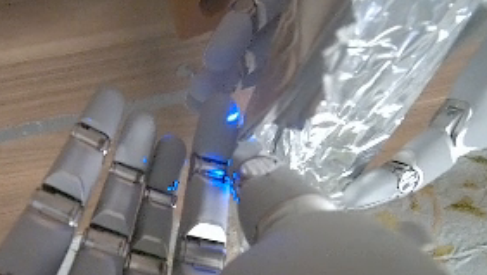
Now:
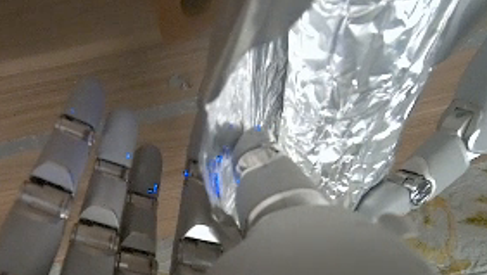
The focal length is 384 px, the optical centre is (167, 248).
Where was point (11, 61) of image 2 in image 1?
[20, 49]
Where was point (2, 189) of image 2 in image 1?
[4, 172]
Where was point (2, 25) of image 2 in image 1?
[13, 13]
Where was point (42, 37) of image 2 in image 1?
[53, 25]
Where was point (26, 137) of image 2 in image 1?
[31, 123]
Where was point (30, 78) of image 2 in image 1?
[38, 66]
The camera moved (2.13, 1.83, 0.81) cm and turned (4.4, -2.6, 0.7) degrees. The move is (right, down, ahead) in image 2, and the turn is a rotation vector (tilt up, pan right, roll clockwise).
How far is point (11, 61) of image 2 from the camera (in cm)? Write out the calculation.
Same point in image 1: (20, 49)
Lens distortion: small, but non-square pixels can throw off triangulation
Estimated depth ≈ 29.4 cm
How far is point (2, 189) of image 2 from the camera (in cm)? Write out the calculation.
Same point in image 1: (4, 172)
Lens distortion: small, but non-square pixels can throw off triangulation
Estimated depth ≈ 42.0 cm
